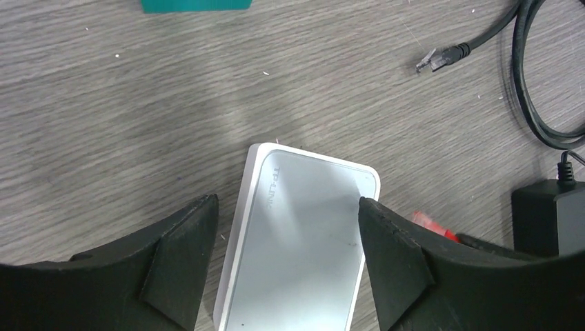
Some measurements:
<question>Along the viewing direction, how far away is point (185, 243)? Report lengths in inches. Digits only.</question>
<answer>4.2</answer>
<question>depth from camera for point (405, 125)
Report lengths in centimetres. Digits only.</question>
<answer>18.8</answer>
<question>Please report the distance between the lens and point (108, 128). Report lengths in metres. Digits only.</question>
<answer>0.134</answer>
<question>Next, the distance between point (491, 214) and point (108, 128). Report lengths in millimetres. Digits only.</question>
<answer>251</answer>
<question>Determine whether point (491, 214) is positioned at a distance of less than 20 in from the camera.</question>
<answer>Yes</answer>
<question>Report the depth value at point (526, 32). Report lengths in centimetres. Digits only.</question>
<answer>21.1</answer>
